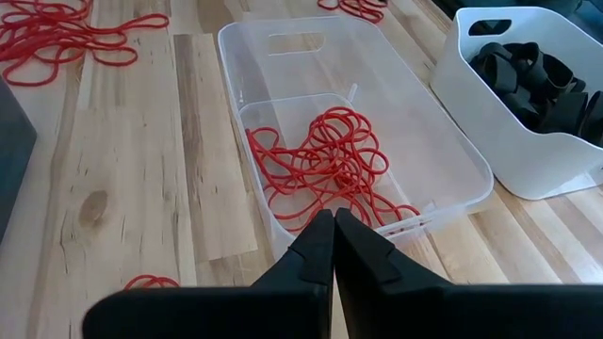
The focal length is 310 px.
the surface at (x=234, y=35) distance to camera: 9.5 inches
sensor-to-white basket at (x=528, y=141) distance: 9.8 inches
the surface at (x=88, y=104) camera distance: 10.9 inches
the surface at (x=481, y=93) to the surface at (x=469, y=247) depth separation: 1.6 inches
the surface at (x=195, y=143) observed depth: 10.6 inches
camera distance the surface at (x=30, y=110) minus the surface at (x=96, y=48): -2.3 inches
